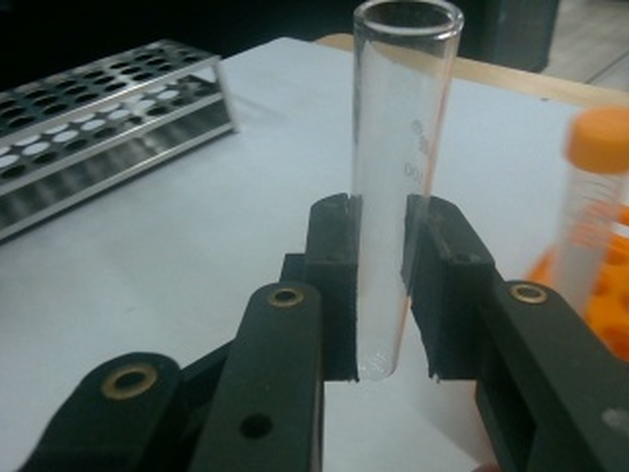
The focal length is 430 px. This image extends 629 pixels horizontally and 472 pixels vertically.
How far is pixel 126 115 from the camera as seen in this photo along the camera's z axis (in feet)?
1.231

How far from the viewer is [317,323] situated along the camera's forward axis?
6.8 cm

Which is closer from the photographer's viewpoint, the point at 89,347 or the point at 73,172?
the point at 89,347

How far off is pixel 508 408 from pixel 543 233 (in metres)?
0.225

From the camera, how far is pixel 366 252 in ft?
0.284

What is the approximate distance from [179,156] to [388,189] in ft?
1.169

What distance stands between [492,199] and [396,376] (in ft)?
0.508

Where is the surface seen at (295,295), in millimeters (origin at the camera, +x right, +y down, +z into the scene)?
(-3, 11, 76)

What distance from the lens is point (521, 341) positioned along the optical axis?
0.198 feet

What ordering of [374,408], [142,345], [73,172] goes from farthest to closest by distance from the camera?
[73,172], [142,345], [374,408]

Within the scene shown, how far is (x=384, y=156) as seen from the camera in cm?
7.2

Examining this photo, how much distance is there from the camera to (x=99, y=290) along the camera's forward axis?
0.282 meters

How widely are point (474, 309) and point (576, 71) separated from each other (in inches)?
94.00

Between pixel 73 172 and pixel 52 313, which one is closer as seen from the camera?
pixel 52 313

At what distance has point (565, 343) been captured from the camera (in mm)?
59

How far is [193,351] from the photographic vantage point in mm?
235

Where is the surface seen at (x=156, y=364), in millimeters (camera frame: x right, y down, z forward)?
(-23, 19, 65)
